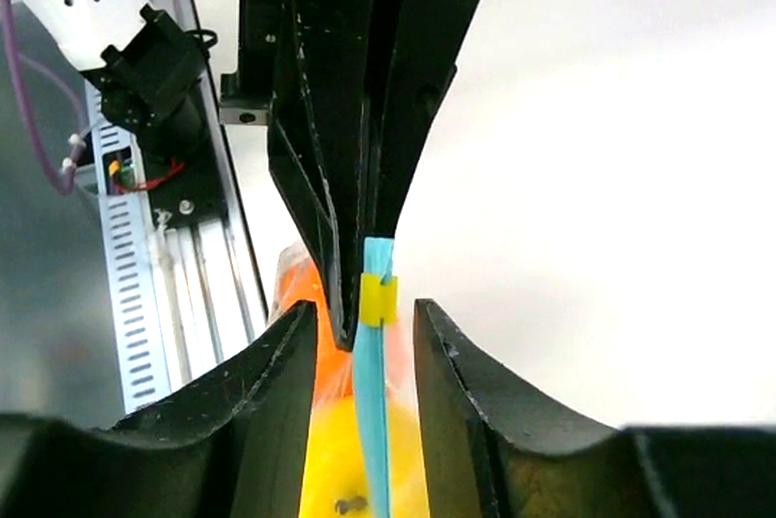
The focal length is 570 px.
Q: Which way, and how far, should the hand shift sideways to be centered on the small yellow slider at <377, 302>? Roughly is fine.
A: 4 mm right.
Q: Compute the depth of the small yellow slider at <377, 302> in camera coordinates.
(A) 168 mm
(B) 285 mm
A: (A)
